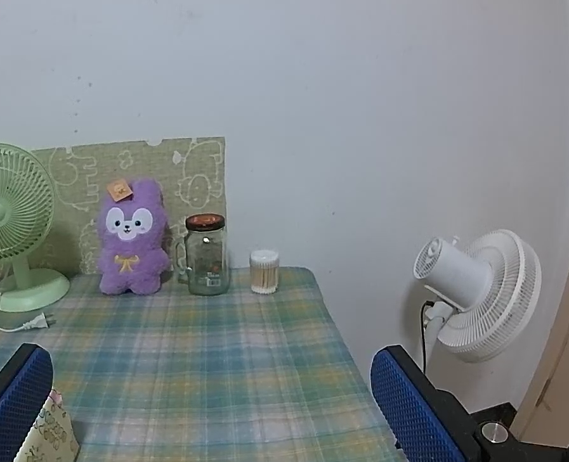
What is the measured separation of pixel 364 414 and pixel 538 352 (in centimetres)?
110.5

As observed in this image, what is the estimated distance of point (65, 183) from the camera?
2.353 ft

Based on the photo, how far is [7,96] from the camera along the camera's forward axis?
630 mm

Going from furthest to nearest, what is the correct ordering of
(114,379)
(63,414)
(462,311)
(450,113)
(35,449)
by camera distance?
1. (450,113)
2. (462,311)
3. (114,379)
4. (63,414)
5. (35,449)

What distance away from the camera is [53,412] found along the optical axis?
290 mm

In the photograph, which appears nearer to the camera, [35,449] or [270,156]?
[35,449]

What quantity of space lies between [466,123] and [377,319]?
20.66 inches

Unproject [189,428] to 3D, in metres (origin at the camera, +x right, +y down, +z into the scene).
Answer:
(-0.100, 0.228, 0.398)

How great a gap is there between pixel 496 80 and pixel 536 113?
172mm

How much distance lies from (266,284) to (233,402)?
11.96 inches

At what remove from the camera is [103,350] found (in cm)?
52.6

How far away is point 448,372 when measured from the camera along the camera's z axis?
1079 millimetres

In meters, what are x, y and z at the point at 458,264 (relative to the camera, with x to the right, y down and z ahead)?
(0.351, 0.064, 0.724)

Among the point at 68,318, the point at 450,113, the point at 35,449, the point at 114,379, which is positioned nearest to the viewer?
the point at 35,449

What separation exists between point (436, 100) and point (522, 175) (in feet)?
1.14

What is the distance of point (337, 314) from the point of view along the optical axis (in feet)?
3.02

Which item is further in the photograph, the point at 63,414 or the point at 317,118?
the point at 317,118

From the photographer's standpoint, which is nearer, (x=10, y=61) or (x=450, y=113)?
(x=10, y=61)

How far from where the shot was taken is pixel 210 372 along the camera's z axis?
502 mm

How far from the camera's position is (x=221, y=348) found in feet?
1.83

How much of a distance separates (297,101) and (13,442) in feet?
2.51

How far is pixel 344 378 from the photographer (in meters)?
0.50

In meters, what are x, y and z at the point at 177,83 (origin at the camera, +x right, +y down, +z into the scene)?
(-0.201, -0.290, 0.705)
